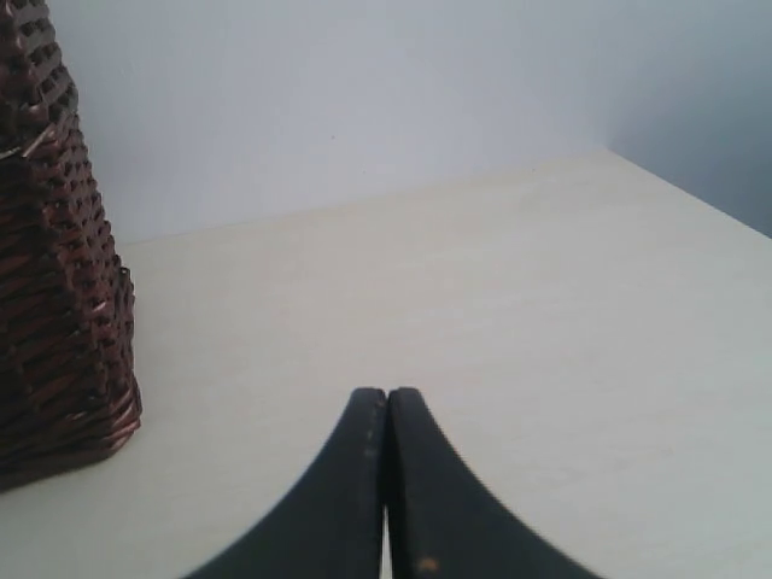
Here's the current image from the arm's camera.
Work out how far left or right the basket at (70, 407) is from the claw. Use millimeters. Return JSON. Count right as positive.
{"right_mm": -180}
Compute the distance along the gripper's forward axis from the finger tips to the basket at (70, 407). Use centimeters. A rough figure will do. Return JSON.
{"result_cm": 20}
